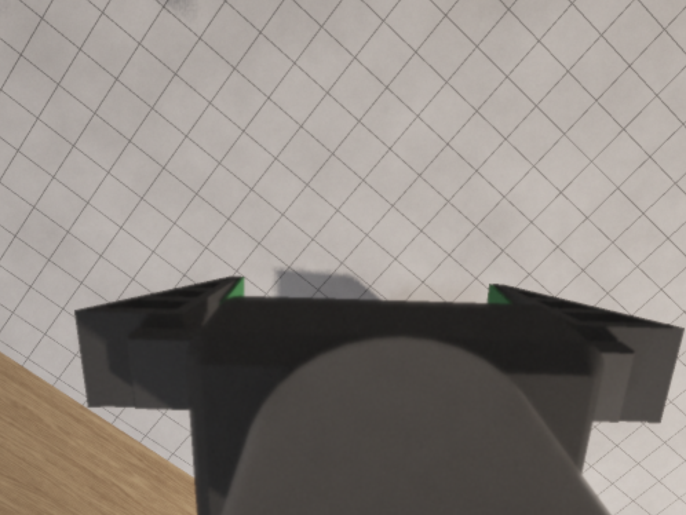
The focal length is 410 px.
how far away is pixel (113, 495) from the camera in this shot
Around 123.2 cm
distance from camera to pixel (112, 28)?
Around 24.8 cm
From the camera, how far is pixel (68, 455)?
Around 119.5 cm
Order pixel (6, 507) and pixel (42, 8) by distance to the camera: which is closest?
Pixel (42, 8)
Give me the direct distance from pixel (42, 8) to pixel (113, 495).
Around 140.1 cm
